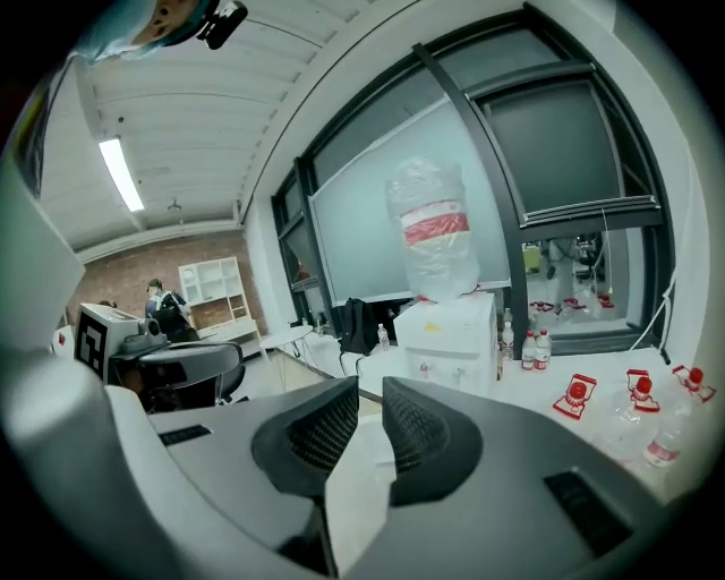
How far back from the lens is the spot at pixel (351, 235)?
I'd estimate 1.78 metres.
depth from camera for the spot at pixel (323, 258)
It's roughly 2.21 metres from the lens.
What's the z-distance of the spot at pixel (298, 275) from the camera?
2.87 metres, roughly.
